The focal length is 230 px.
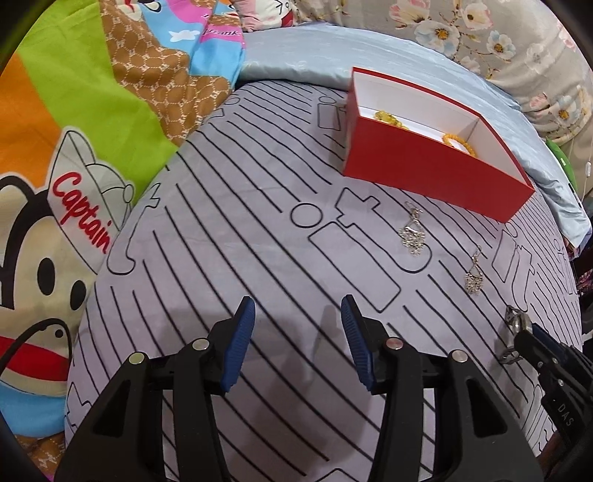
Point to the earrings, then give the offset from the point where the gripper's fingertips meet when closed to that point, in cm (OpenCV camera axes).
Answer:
(411, 232), offset (10.0, -4.2, 4.9)

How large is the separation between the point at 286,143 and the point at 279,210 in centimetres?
9.3

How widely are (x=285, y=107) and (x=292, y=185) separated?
158 millimetres

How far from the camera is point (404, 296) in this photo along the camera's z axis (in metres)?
0.151

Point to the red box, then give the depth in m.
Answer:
(426,162), 0.170 m

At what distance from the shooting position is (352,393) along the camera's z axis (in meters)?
0.116

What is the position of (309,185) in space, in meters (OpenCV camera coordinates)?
(0.011, -0.048, 0.198)

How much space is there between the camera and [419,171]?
0.181m

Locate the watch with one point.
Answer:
[513,318]

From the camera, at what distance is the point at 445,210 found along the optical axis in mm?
197

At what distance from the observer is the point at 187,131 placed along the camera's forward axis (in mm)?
286

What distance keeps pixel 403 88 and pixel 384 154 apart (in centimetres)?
18.8

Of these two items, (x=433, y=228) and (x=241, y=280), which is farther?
(x=433, y=228)

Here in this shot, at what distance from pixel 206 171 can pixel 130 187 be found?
0.080m

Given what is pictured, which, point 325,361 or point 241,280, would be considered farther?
point 241,280

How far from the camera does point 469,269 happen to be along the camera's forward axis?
0.540 feet

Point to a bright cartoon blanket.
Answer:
(74, 129)

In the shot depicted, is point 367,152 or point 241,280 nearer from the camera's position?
point 241,280

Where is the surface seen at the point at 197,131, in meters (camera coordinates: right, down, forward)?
(-0.122, -0.135, 0.240)

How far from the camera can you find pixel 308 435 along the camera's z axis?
0.100m

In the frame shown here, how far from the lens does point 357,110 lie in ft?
0.520
